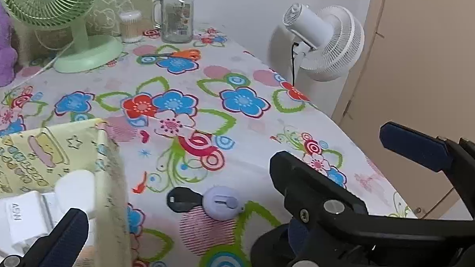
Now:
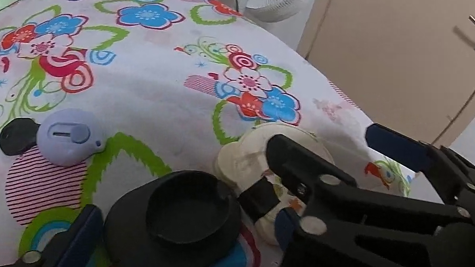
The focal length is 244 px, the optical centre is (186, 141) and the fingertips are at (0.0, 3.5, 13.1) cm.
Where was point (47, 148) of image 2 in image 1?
[211, 210]
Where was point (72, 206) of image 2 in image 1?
[230, 243]
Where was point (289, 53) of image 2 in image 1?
[340, 135]
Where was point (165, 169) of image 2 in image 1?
[278, 223]
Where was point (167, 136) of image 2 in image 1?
[278, 203]
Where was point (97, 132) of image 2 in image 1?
[240, 201]
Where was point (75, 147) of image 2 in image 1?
[230, 211]
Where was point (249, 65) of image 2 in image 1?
[317, 150]
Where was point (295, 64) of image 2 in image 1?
[344, 146]
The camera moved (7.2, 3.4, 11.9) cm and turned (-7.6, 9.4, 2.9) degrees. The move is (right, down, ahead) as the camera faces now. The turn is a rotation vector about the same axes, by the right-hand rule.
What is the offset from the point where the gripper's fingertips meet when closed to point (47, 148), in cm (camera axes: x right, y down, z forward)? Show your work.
In image 1: (211, 210)
Lens distortion: too large to triangulate
Estimated depth ≈ 12.8 cm
Right of the camera ≈ -8.2 cm
Down from the camera ≈ 0.4 cm
From the fingertips = (right, down, depth) − fingertips = (-8.2, 0.4, 12.8) − (0.0, 3.5, 13.1) = (-8.2, -3.1, -0.3) cm
Would closing now pinch that exact spot? no
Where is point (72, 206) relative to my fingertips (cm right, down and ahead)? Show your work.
In image 1: (230, 243)
Lens distortion: too large to triangulate
Estimated depth ≈ 11.9 cm
Right of the camera ≈ -6.2 cm
Down from the camera ≈ 3.5 cm
From the fingertips = (right, down, depth) − fingertips = (-6.2, 3.5, 11.9) − (0.0, 3.5, 13.1) = (-6.2, 0.0, -1.2) cm
Would closing now pinch that exact spot? no
